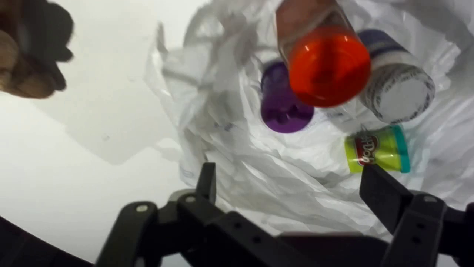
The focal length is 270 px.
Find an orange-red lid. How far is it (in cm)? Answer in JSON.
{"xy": [330, 58], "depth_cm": 14.6}
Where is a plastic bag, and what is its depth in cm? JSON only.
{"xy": [287, 183], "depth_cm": 31.5}
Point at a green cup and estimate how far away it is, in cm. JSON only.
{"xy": [374, 147], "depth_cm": 28.6}
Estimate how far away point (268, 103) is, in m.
0.227
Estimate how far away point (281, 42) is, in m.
0.187
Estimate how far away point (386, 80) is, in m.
0.182
